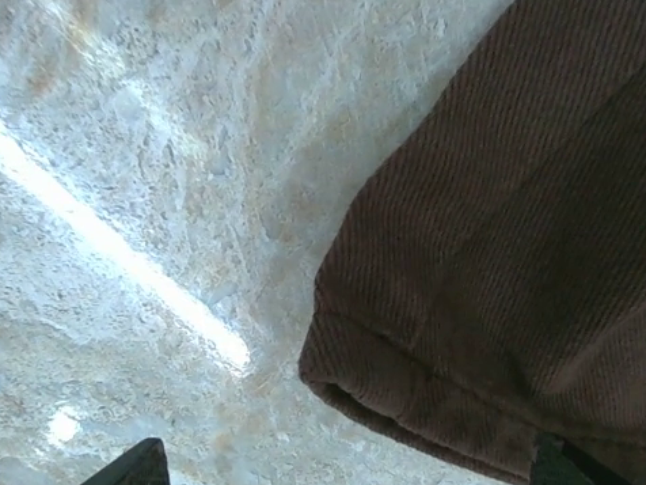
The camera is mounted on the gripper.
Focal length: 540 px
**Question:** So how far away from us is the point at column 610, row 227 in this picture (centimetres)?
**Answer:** Approx. 10.4 centimetres.

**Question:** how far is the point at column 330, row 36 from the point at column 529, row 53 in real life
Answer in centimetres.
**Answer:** Approx. 3.8 centimetres.

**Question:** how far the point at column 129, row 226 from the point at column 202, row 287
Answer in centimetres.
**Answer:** Approx. 2.1 centimetres.

